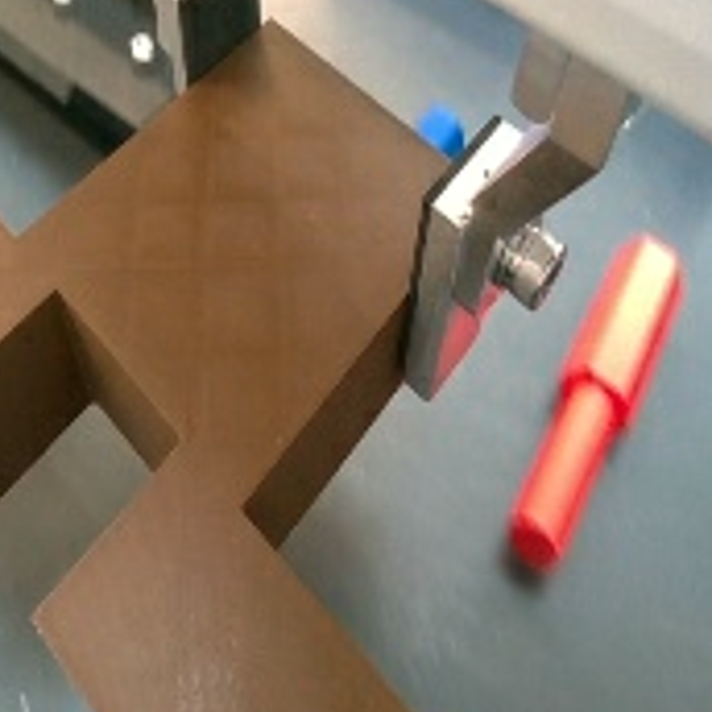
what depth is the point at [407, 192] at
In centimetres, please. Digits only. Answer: 13.7
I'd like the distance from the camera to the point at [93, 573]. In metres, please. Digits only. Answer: 0.095
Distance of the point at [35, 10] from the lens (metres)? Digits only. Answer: 0.279
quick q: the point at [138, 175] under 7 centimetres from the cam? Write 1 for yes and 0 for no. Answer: 0
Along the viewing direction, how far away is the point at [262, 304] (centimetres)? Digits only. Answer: 12.1
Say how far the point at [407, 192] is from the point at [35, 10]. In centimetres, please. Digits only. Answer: 23.0
